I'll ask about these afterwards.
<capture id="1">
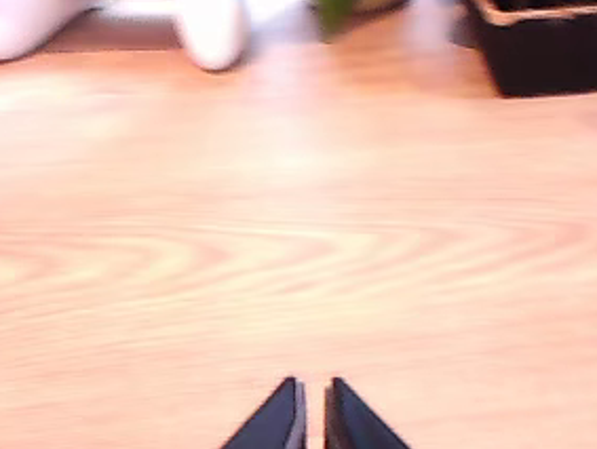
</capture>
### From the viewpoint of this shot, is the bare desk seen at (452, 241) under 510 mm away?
Yes

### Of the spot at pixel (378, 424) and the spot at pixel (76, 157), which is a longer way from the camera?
spot at pixel (76, 157)

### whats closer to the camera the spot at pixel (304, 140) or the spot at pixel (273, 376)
spot at pixel (273, 376)

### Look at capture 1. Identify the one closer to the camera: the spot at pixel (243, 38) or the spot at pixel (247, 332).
spot at pixel (247, 332)

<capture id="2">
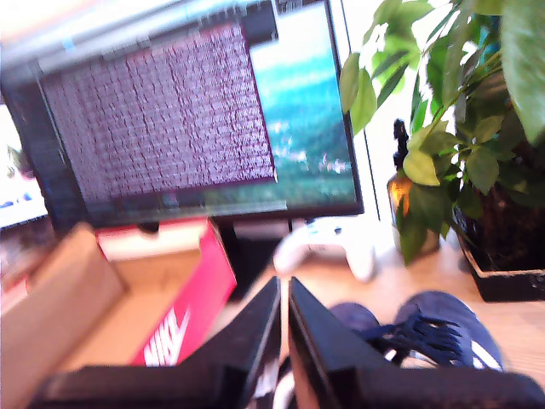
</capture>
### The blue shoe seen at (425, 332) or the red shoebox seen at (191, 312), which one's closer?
blue shoe

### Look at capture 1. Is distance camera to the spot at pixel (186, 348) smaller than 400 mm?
Yes

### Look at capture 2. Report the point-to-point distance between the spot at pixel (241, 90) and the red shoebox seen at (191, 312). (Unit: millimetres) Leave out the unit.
269

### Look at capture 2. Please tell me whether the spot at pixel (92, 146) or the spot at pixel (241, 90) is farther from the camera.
spot at pixel (92, 146)

